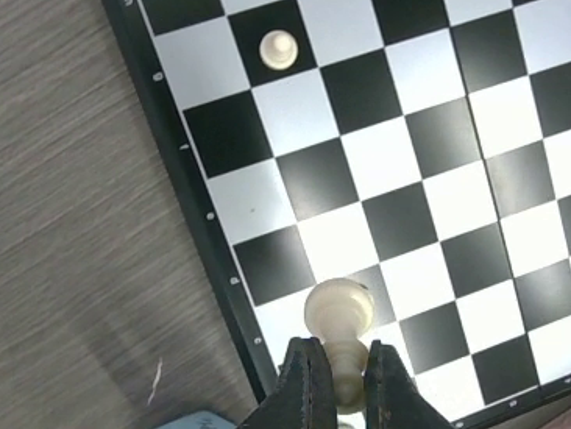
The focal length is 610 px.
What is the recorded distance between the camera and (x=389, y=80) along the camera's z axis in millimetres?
284

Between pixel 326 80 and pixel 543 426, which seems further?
pixel 543 426

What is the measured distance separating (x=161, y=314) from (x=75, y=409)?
0.210 ft

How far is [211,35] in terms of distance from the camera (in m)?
0.276

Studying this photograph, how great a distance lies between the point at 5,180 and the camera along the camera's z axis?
0.293m

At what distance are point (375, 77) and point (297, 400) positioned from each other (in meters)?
0.212

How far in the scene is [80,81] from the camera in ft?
0.952

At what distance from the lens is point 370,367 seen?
118 millimetres

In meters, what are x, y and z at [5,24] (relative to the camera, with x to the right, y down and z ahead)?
(-0.118, -0.080, 0.285)

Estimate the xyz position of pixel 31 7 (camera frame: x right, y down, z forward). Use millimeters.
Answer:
(-107, -88, 285)

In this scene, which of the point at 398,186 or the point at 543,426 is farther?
the point at 543,426

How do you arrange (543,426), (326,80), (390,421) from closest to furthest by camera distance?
(390,421) → (326,80) → (543,426)

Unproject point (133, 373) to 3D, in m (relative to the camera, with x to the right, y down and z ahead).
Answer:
(-0.075, 0.079, 0.308)

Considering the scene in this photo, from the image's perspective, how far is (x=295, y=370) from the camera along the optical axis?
113 mm

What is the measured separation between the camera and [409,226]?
0.961 feet

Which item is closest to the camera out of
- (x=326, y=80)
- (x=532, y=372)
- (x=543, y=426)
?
(x=326, y=80)

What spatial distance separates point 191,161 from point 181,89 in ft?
0.101

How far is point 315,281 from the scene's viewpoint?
0.960 ft

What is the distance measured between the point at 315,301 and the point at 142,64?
0.158 m

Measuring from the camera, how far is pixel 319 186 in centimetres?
28.7

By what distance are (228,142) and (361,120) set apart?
61 millimetres

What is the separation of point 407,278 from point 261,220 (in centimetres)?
7.7
